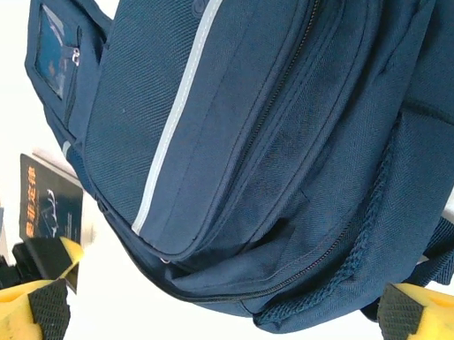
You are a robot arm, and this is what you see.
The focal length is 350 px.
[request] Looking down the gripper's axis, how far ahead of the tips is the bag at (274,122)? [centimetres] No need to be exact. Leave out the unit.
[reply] 10
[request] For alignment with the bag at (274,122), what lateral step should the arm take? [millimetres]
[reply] 26 to the right
